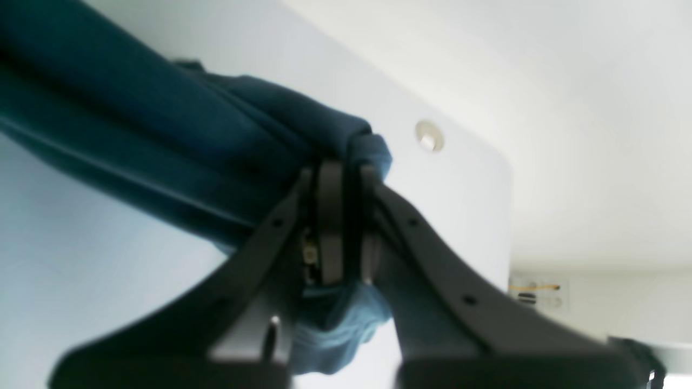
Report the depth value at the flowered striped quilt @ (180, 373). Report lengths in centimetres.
not in frame
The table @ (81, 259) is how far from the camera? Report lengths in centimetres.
26.6
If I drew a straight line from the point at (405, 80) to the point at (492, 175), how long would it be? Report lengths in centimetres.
26.5
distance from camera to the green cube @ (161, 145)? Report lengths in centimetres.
green cube not found
